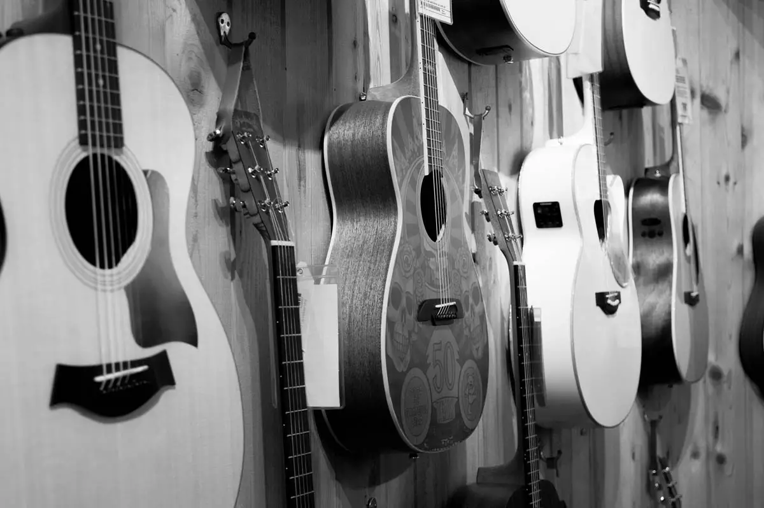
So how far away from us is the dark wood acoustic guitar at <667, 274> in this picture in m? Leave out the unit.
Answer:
2.47
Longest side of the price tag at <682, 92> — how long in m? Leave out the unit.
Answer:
0.15
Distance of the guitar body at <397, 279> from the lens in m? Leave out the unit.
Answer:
1.73
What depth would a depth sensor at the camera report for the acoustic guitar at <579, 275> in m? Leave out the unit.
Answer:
2.12
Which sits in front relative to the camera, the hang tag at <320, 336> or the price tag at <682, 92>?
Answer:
hang tag
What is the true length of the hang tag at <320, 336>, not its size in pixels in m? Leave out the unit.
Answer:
0.19
